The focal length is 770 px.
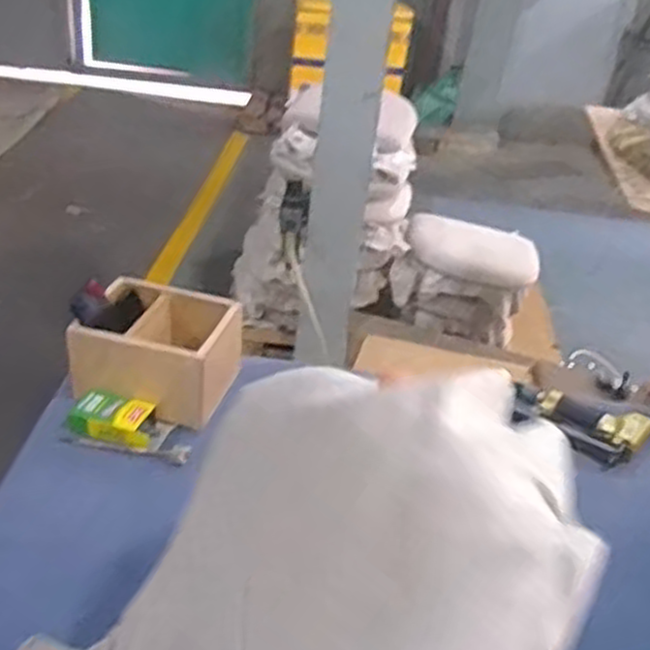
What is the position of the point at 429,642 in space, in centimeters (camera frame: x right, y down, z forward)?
(4.9, 14.8, 34.9)

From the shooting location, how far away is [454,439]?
0.39 metres

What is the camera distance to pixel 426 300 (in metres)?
2.65

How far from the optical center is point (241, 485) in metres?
0.61

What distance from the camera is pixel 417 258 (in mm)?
2639

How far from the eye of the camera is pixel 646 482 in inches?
47.44

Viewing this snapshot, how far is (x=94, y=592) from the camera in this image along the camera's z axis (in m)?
0.90

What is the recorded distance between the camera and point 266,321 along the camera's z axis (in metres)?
2.74

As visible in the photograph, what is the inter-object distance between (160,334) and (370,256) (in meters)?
1.39

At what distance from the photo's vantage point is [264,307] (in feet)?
8.88

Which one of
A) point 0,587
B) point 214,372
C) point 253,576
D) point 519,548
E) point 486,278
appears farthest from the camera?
point 486,278

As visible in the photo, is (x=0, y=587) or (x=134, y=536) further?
(x=134, y=536)

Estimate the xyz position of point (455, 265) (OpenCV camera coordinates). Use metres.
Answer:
(0.428, -0.190, 2.604)

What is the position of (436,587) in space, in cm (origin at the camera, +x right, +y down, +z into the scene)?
(5.2, 12.3, 35.4)

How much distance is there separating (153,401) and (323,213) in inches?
31.60

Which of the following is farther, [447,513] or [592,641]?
[592,641]

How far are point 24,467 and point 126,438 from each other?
14.8cm

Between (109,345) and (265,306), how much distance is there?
1574mm

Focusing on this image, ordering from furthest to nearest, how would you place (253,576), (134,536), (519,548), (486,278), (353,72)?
(486,278) > (353,72) > (134,536) > (253,576) > (519,548)

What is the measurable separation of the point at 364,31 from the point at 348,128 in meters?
0.20

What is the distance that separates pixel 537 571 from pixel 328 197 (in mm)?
1492

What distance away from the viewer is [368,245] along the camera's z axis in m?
2.49

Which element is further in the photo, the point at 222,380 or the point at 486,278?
the point at 486,278
